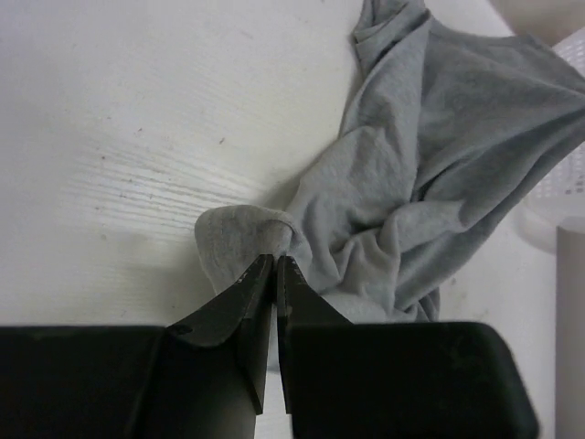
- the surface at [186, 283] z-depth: 229 millimeters
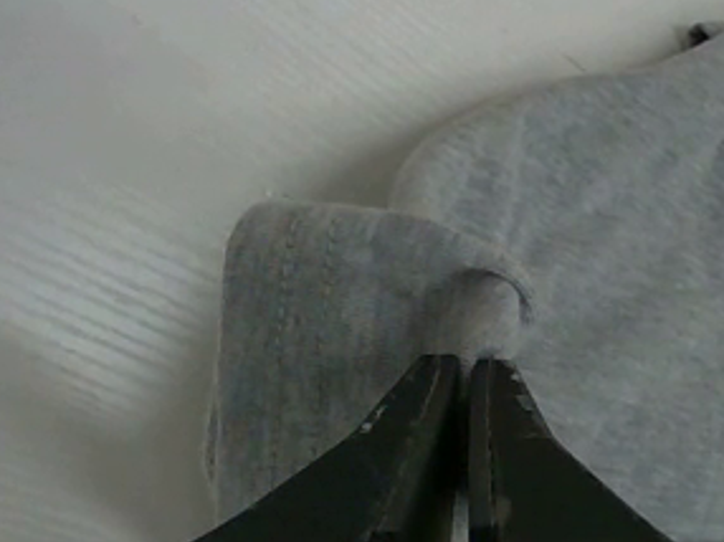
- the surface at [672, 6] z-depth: 366 millimeters
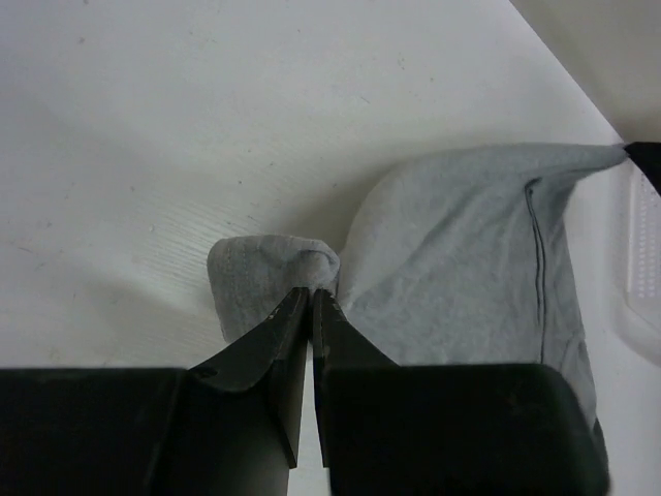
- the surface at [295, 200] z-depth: 292 millimeters
